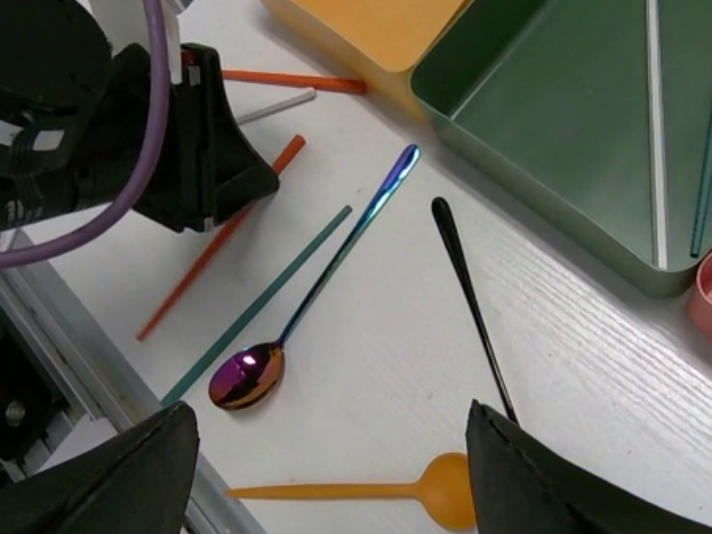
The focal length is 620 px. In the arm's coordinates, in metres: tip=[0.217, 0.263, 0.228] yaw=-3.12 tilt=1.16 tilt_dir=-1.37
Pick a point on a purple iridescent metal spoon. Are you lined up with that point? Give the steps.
Purple iridescent metal spoon: at (251, 375)
Going straight down, the gripper lands at: (492, 464)
Offset right in the image ≈ -0.143 m
Offset up in the image ≈ 0.055 m
Image right, in the arm's axes = (cos(yaw), sin(yaw)) = (cos(-3.12), sin(-3.12)) = (-1.000, -0.022)
Image up, in the arm's axes = (-sin(yaw), cos(yaw)) = (0.022, -1.000)
Move = offset right × image right + offset up × image up = -0.143 × (-1.000, -0.022) + 0.055 × (0.022, -1.000) = (0.144, -0.052) m
Target = tip + move = (0.217, 0.263) + (0.144, -0.052) = (0.361, 0.211) m
Length of the move = √(0.144² + (-0.052)²) = 0.153 m
Lined up (within 0.02 m)? 0.153 ≥ 0.02, so no
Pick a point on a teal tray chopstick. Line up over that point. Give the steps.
Teal tray chopstick: at (216, 351)
Going straight down, the gripper lands at: (492, 464)
Offset right in the image ≈ -0.184 m
Offset up in the image ≈ 0.079 m
Image right, in the arm's axes = (cos(yaw), sin(yaw)) = (cos(-3.12), sin(-3.12)) = (-1.000, -0.022)
Image up, in the arm's axes = (-sin(yaw), cos(yaw)) = (0.022, -1.000)
Move = offset right × image right + offset up × image up = -0.184 × (-1.000, -0.022) + 0.079 × (0.022, -1.000) = (0.186, -0.075) m
Target = tip + move = (0.217, 0.263) + (0.186, -0.075) = (0.403, 0.188) m
Length of the move = √(0.186² + (-0.075)²) = 0.201 m
Lined up already (within 0.02 m)? 0.201 ≥ 0.02, so no
